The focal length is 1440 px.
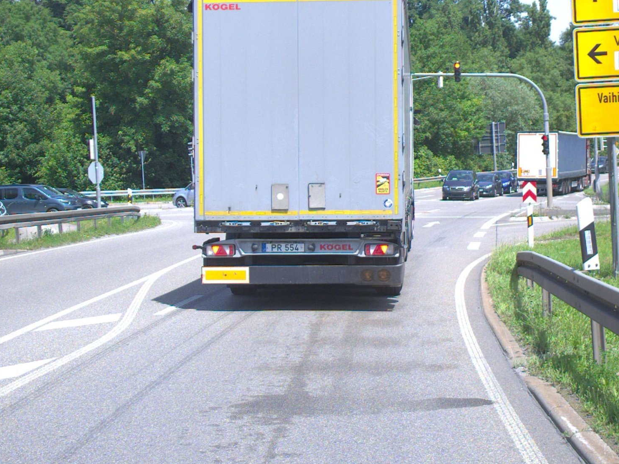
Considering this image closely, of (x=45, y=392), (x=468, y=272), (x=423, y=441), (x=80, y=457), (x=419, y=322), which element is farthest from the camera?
(x=468, y=272)

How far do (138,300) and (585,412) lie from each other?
422 inches

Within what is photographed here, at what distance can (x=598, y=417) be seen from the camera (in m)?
9.09

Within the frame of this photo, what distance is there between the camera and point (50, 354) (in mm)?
13315

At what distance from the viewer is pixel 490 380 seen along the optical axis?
11.5 meters

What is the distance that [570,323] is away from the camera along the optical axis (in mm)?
13600

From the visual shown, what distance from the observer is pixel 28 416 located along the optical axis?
9716mm

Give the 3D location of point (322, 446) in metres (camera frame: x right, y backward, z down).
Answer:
(0.08, -8.57, 1.26)

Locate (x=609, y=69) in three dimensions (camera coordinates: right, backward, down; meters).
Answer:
(4.24, -20.33, -2.28)

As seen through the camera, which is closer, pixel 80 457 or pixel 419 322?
pixel 80 457

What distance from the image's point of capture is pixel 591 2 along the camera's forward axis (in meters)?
20.3

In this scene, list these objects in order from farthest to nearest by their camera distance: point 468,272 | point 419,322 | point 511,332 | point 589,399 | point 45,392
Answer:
point 468,272
point 419,322
point 511,332
point 45,392
point 589,399

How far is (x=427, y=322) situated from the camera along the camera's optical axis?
16.6 metres

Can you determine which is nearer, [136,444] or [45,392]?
[136,444]

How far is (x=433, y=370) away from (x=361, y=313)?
16.9 ft

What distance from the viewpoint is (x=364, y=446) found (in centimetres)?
859

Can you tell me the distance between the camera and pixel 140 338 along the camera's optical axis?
1468 centimetres

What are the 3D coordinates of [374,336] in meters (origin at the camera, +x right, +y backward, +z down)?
(0.67, -14.86, 1.07)

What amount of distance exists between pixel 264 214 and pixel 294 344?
318cm

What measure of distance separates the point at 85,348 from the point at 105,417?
426 cm

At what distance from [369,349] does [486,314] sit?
3.95 m

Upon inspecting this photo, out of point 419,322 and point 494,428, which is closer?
point 494,428

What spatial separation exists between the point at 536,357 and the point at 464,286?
913cm
